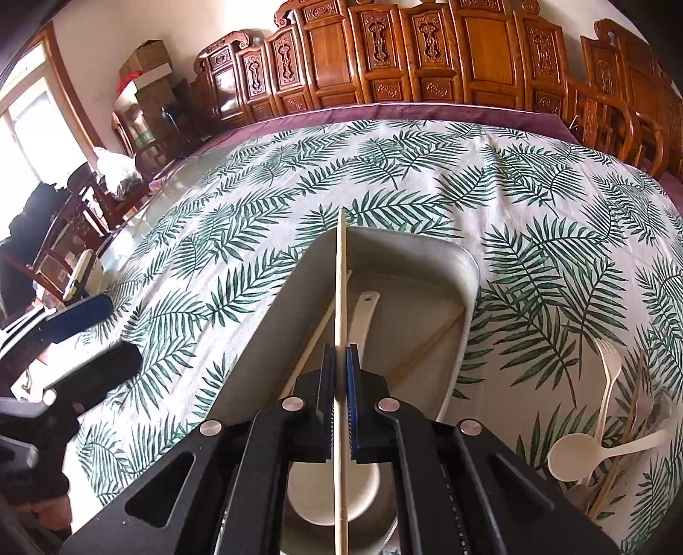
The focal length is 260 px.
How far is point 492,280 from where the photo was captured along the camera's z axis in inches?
7.77

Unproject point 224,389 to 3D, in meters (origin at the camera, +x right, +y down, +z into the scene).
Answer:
(-0.070, 0.062, 0.140)

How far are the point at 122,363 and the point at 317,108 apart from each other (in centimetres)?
135.0

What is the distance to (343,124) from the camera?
49.4 cm

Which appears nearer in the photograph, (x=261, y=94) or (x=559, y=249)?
(x=559, y=249)

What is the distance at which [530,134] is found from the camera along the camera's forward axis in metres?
0.338

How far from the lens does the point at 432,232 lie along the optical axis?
246 mm

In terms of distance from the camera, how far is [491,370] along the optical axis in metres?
0.157

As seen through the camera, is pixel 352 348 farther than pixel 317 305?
No

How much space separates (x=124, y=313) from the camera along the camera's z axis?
30.7 cm

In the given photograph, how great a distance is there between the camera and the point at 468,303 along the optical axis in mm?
183

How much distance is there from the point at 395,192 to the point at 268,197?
189 mm

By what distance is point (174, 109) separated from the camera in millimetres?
1095

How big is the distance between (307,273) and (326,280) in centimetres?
2.4

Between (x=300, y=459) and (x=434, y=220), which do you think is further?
(x=434, y=220)

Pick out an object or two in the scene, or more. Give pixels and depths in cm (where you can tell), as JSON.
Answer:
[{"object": "grey metal tray", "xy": [463, 256], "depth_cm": 15.8}, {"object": "white spoon", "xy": [363, 316], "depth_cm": 19.6}, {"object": "white fork", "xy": [608, 376]}, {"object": "wooden fork", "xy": [636, 410]}]

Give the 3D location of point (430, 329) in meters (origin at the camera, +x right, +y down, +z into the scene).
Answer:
(0.067, 0.031, 0.187)

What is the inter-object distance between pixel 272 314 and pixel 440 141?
15.18 inches
